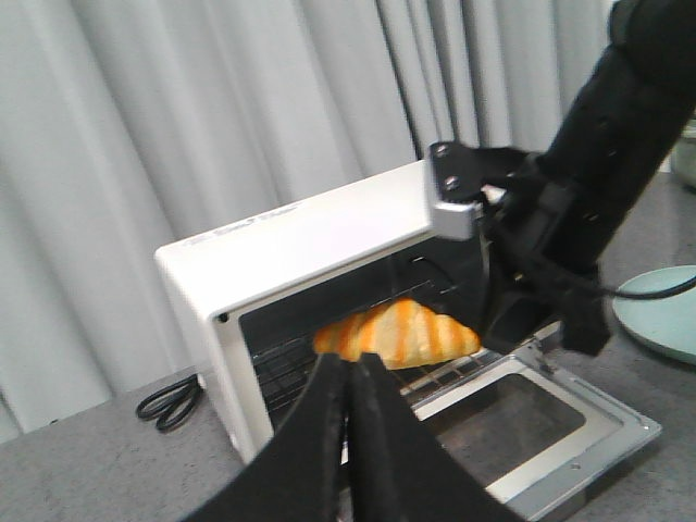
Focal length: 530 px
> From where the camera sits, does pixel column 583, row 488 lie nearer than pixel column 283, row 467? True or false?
False.
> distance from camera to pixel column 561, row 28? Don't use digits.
Eight hundred seventy-two millimetres.
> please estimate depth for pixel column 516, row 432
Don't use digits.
Four hundred ninety-five millimetres.
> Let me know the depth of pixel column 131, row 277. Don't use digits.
Six hundred sixty-one millimetres.
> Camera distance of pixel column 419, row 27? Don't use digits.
Seven hundred seventy-four millimetres.
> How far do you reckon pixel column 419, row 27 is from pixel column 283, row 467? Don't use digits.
Seven hundred eighty-six millimetres.
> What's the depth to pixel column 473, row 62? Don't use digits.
Eight hundred twenty-two millimetres.
